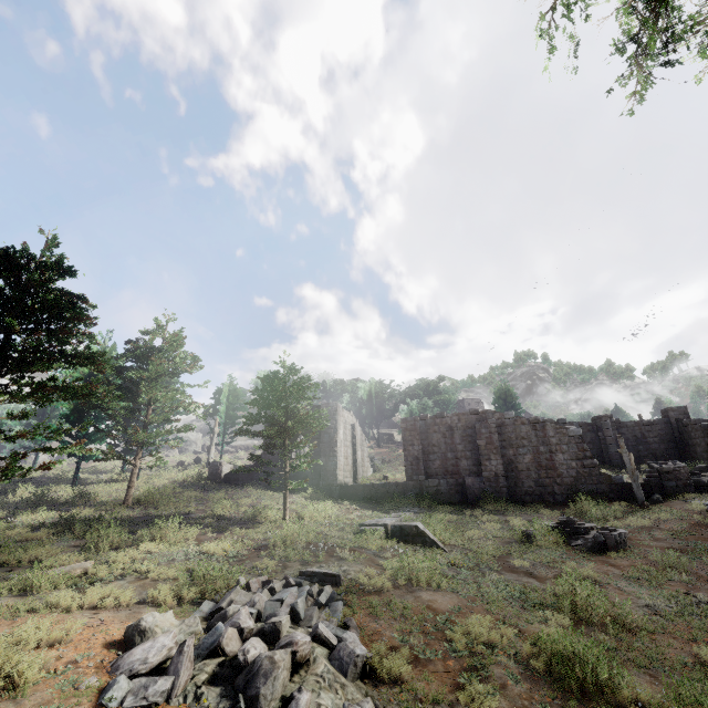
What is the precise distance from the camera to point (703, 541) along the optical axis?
13.5 meters

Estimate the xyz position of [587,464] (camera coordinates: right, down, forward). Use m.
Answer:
(13.98, 6.58, 21.16)

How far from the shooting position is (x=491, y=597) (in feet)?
30.1

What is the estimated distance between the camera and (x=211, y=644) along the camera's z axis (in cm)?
569

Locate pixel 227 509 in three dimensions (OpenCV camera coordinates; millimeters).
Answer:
(-6485, 7958, 18125)

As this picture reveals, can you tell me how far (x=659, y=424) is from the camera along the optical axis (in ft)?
92.1

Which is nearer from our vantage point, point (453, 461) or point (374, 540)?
point (374, 540)

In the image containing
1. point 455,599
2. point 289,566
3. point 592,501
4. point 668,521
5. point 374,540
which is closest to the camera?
point 455,599

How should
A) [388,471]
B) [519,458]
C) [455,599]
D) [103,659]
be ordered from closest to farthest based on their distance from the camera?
[103,659] < [455,599] < [519,458] < [388,471]

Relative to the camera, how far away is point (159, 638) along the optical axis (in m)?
5.66

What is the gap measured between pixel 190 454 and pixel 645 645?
59.9 metres

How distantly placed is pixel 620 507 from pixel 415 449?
37.6 feet

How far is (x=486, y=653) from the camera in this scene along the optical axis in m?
6.71

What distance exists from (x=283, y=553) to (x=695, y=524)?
669 inches

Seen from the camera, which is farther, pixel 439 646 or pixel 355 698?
pixel 439 646

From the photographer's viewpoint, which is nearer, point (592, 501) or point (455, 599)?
point (455, 599)

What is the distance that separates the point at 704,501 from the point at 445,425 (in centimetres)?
1320

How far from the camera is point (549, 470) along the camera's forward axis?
71.5 ft

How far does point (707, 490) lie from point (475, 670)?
21087 mm

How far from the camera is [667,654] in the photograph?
7.39 metres

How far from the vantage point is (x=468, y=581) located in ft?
33.8

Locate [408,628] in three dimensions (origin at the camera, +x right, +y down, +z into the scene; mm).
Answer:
(1173, 5888, 7582)

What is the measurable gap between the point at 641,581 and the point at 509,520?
7.52 m
